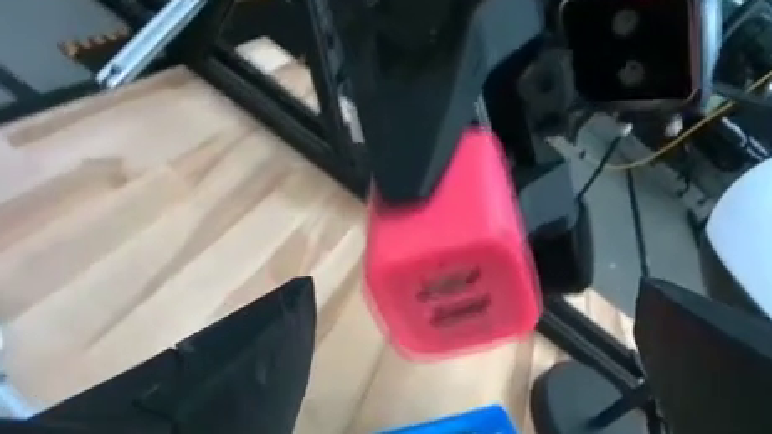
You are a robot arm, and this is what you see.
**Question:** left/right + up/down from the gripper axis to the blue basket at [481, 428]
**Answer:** 28 millimeters to the right, 280 millimeters down

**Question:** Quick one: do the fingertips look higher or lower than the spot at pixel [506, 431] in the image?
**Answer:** higher

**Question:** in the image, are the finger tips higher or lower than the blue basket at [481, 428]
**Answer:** higher

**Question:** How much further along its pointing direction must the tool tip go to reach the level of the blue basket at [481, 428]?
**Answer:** 277 millimeters

